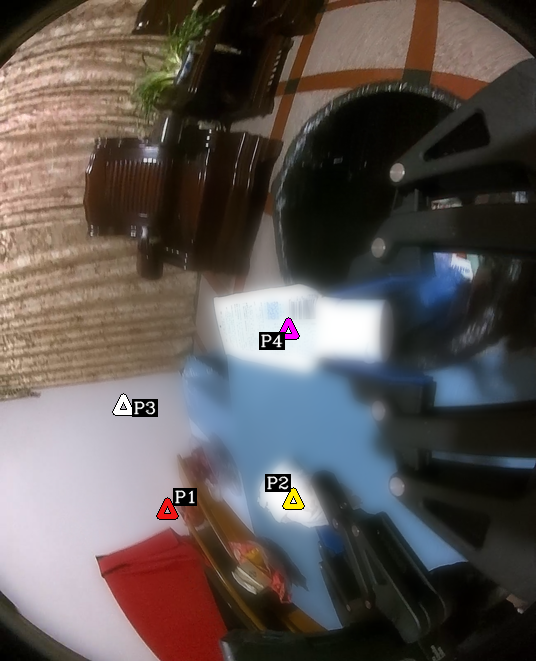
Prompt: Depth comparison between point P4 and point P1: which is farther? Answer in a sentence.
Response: The more distant is point P1.

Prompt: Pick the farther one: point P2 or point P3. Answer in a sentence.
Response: Point P3, it's more distant.

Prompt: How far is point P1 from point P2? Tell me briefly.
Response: ~194.3 cm

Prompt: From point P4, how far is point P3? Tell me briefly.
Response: ~255.0 cm

